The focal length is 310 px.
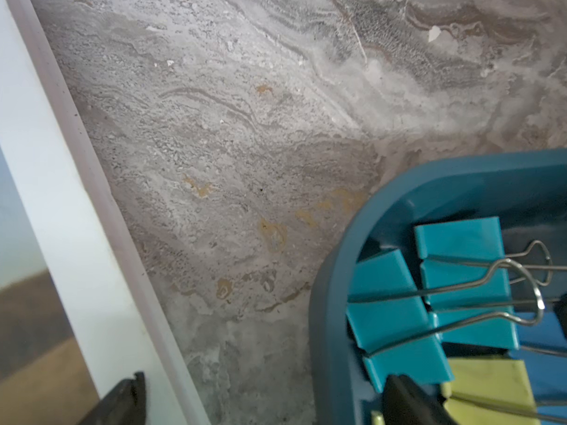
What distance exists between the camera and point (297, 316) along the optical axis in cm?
14.4

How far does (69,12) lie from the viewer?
15.0cm

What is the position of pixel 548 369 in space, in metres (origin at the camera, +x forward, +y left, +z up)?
(0.151, -0.120, -0.066)

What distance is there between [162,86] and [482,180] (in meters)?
0.143

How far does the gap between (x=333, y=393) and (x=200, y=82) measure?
0.461 feet

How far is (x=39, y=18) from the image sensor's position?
147mm

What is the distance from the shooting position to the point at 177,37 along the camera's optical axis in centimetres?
15.9

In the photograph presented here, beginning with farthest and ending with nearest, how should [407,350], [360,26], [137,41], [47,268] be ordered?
[360,26]
[137,41]
[407,350]
[47,268]

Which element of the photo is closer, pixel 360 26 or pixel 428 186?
pixel 428 186

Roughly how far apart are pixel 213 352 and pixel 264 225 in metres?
0.057

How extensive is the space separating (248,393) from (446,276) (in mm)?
95

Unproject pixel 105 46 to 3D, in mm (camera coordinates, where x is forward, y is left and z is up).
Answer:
(151, 90, 79)

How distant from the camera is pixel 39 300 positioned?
0.091 metres

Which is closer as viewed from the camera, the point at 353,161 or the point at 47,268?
the point at 47,268

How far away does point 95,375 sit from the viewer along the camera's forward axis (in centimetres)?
9.0

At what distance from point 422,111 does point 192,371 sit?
16.9 cm

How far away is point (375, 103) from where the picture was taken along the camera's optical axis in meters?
0.173

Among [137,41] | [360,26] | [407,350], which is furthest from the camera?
[360,26]

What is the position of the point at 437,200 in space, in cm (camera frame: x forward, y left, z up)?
(11.6, -5.5, 0.4)

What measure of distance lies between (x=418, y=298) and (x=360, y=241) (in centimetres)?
5.6

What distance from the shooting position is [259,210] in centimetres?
15.0

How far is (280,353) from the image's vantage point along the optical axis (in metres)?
0.139

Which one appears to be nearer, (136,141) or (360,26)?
(136,141)
